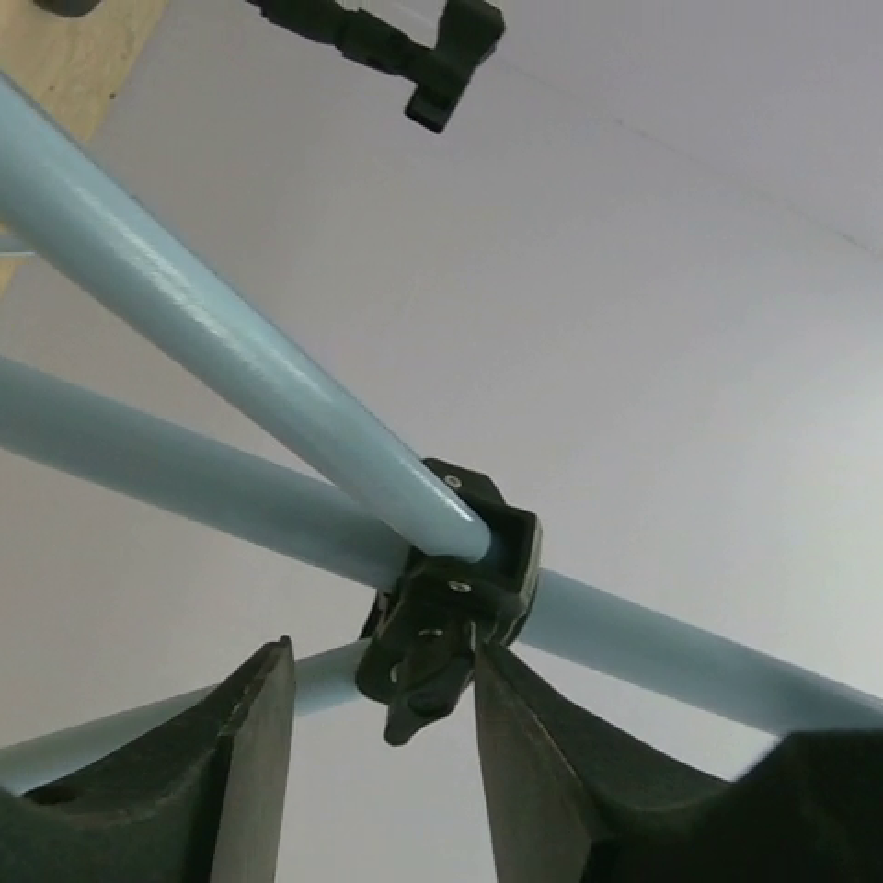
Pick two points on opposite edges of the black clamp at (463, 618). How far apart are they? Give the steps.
Real size ≈ 2.8 cm
Edges: (392, 592), (514, 638)
Apparent size = √((514 - 392)² + (638 - 592)²) = 130 px
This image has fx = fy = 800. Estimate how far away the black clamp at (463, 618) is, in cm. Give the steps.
Distance = focal length · real size / apparent size = 800 · 2.8 / 130 = 17.2 cm
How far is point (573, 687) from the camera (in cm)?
57.1
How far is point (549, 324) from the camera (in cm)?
65.4
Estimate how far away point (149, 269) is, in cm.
10.0
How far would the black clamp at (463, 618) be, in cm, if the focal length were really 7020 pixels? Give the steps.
Distance = focal length · real size / apparent size = 7020 · 2.8 / 130 = 151.2 cm
